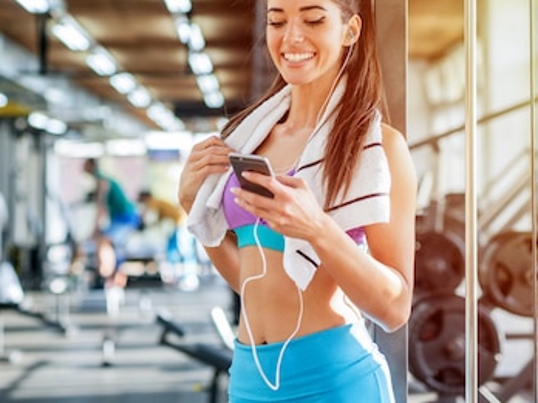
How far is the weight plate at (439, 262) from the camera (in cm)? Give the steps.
Opposite edges: (435, 230), (435, 294)
Physical span: about 27.6 cm
Span in pixels = 294 - 230 = 64 px
Focal length: about 970 px
Distance from the camera = focal length * physical span / span in pixels = 970 * 27.6 / 64 = 418.3 cm
